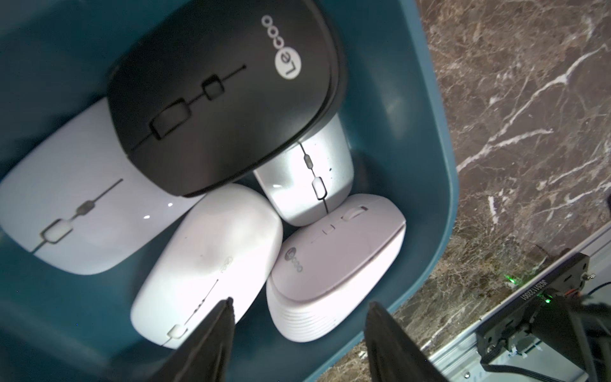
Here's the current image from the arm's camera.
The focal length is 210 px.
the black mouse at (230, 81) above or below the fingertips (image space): Above
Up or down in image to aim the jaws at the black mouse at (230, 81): Up
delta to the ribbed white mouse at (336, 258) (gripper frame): Right 2.0 centimetres; up 0.5 centimetres; forward 2.6 centimetres
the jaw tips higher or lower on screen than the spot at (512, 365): Higher
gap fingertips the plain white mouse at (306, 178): 6.3 centimetres
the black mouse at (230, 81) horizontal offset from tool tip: Left 2.4 centimetres
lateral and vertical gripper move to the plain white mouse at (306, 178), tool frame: Right 0.4 centimetres; up 3.9 centimetres
